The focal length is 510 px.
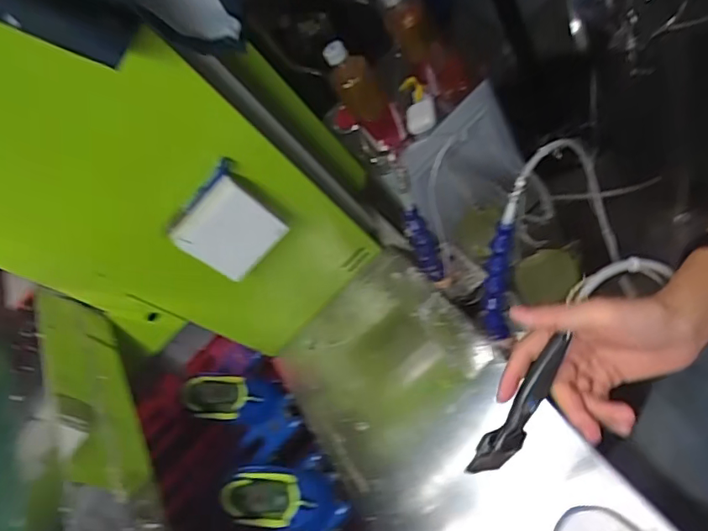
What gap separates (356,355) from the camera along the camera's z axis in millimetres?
737

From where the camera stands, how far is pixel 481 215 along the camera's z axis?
71.1 centimetres

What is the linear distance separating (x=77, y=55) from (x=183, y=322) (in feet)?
1.138

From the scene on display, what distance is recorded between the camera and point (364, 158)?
83.8 centimetres

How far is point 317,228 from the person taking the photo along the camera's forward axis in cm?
66.2

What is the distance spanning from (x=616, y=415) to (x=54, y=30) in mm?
478

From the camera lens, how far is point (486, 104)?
2.681 ft

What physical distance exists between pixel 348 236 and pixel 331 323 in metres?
0.130

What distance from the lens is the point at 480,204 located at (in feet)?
2.336

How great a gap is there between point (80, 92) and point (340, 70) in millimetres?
457

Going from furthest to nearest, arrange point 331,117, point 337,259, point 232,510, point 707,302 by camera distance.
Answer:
point 331,117 > point 337,259 > point 232,510 > point 707,302

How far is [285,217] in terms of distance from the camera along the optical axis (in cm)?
62.6

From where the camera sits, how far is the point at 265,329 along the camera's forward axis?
711 millimetres

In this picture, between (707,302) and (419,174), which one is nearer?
(707,302)

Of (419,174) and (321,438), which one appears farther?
(419,174)

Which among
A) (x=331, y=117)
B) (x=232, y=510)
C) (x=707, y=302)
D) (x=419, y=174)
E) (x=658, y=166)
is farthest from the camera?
(x=658, y=166)

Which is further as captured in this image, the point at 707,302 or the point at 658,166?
the point at 658,166

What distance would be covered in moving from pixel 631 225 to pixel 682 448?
2.609ft

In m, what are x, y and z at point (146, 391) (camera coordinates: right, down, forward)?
(-0.266, 0.162, 0.657)

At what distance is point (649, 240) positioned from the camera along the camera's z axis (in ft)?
4.044

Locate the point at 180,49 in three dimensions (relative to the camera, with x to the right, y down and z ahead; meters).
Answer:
(-0.138, -0.172, 0.408)

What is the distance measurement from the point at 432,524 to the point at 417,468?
60 mm

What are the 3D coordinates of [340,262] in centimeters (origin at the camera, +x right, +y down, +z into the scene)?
(-1.9, -0.4, 71.3)
